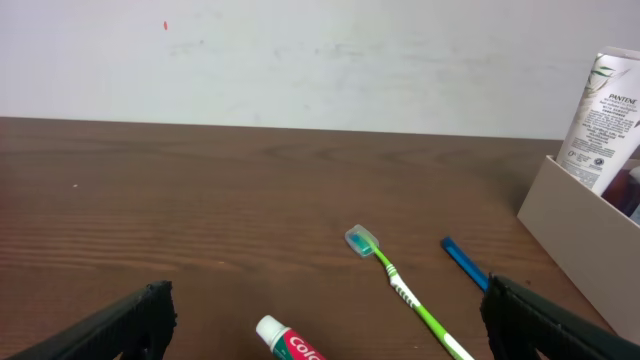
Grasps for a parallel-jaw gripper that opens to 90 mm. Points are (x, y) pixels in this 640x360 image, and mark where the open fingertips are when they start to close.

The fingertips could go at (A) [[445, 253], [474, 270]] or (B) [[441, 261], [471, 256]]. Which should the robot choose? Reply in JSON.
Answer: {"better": "B", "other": "too_narrow"}

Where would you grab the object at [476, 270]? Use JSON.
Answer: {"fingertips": [[435, 234], [489, 294]]}

